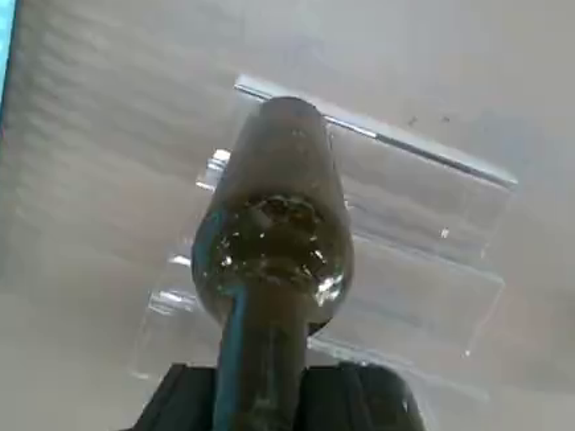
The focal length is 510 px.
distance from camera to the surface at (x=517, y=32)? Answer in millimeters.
477 millimeters.
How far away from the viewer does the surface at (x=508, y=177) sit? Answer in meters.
0.516 meters.
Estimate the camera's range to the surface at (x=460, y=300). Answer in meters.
0.554 meters.
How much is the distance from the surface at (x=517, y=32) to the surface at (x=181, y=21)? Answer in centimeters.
31.3 centimeters.
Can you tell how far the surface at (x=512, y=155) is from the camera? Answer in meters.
0.510 meters.
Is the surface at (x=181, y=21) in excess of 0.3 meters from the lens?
Yes.
